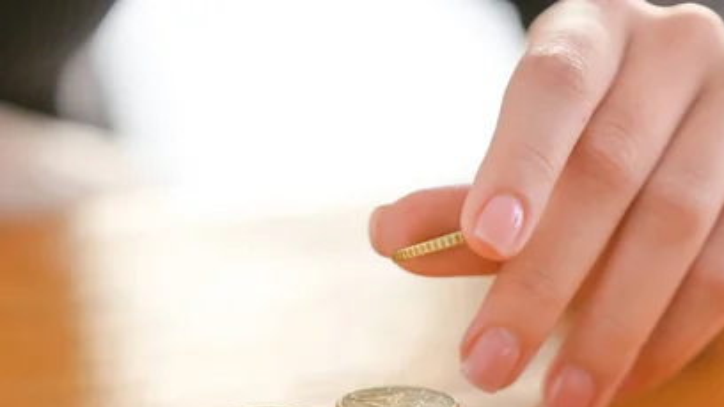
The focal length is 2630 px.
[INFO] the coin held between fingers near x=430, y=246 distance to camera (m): 0.54
